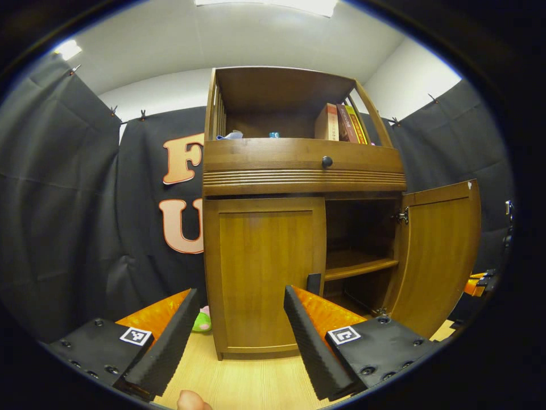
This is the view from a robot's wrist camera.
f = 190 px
* **the brown wooden double-door shoe cabinet located at 302,165 depth estimate:** 38 centimeters
* **more distant of the point at 294,269 / the point at 360,299:** The point at 360,299
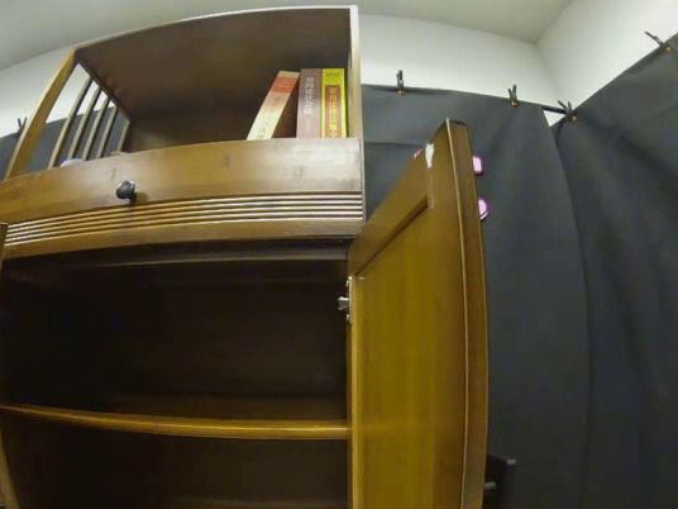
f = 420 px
* **the point at 520,207 depth estimate:** 104 centimeters
* **more distant of the point at 655,372 / the cabinet located at 177,201:** The point at 655,372
